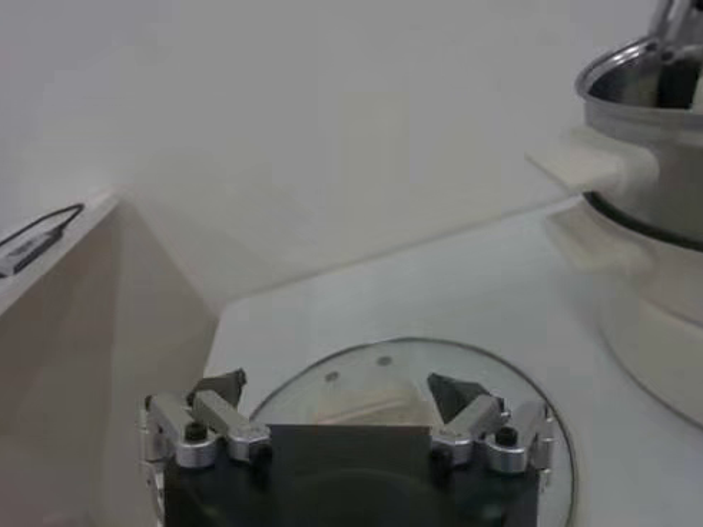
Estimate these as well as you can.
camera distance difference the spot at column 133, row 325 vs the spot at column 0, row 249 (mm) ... 215
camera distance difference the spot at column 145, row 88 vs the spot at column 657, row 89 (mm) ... 191
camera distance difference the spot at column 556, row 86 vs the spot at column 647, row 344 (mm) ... 240
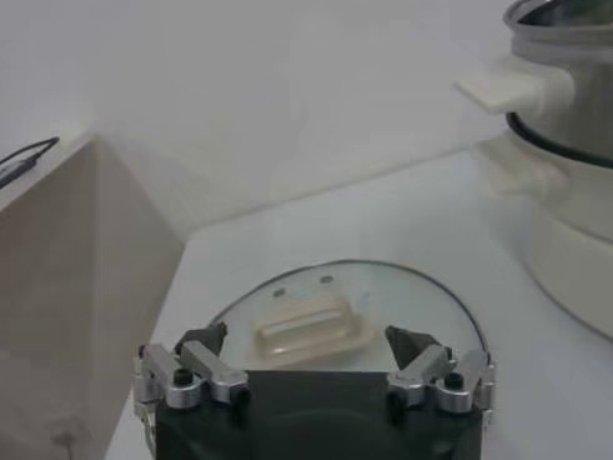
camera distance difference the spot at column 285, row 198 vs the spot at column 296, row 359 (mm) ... 314
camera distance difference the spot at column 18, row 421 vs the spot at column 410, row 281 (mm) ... 521
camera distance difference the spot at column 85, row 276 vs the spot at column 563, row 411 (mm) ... 456
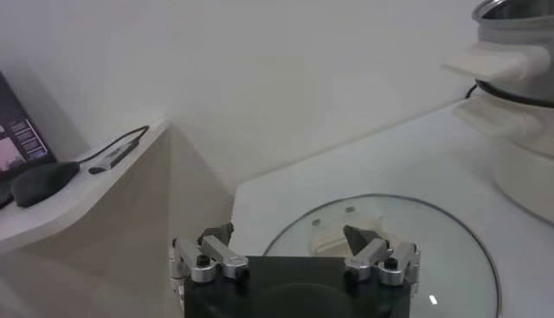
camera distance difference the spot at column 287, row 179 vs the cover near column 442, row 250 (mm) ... 276
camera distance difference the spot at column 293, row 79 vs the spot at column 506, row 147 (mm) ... 260
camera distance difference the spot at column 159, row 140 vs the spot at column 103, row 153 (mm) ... 137
